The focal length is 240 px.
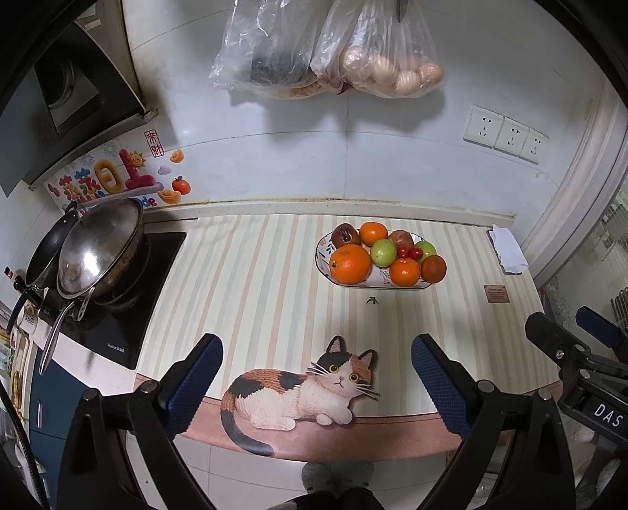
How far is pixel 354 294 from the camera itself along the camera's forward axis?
47.1 centimetres

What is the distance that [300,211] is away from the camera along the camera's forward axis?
0.605 metres

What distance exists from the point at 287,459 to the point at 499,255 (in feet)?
2.150

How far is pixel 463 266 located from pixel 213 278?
58.3 cm

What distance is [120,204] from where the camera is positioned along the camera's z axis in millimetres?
437

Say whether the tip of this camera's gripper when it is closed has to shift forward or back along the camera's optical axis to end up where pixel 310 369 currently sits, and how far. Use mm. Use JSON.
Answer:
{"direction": "forward", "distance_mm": 257}

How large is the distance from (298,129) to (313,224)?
0.237m

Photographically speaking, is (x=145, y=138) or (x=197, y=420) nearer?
(x=197, y=420)

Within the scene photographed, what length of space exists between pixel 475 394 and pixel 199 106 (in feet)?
1.888

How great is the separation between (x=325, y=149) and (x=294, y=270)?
0.268m

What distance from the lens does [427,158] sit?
457mm

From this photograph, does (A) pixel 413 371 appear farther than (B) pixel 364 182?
No

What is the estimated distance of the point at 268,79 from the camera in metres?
0.257

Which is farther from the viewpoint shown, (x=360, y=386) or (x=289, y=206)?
(x=289, y=206)

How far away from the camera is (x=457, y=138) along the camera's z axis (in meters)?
0.399

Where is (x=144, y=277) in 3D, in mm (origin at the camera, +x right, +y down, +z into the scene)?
(-428, 27, 487)

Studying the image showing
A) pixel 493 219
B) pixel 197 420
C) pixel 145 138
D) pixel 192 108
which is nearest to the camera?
pixel 197 420

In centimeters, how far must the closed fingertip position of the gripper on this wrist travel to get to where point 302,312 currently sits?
32.8

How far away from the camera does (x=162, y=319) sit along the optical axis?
44.6 cm

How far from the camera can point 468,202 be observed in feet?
1.759

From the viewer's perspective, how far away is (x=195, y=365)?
0.275ft

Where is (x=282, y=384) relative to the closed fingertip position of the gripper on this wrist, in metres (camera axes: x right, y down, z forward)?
(-0.058, 0.166, 0.242)

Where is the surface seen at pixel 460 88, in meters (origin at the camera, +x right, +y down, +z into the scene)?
(0.277, -0.343, 0.305)

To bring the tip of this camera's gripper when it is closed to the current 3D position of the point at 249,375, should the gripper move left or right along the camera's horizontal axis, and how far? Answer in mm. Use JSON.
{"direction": "left", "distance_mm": 117}

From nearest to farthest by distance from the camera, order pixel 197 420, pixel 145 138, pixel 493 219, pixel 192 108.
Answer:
pixel 197 420, pixel 192 108, pixel 145 138, pixel 493 219

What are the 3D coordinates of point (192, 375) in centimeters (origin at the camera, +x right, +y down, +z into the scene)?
(-4.9, 4.3, 8.0)

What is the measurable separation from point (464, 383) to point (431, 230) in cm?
57.0
